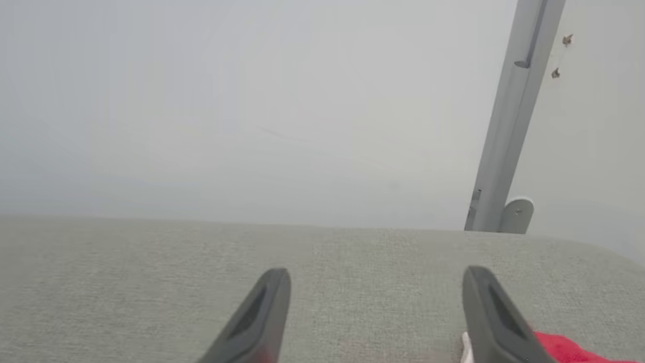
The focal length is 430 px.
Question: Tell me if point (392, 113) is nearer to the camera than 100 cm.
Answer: yes

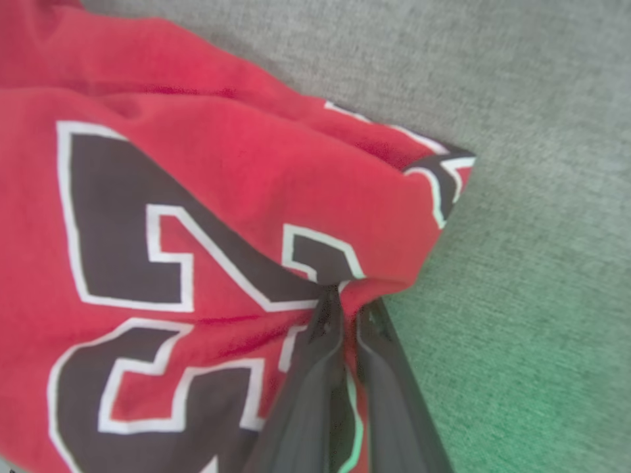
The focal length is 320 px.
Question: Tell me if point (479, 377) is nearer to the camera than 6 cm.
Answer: no

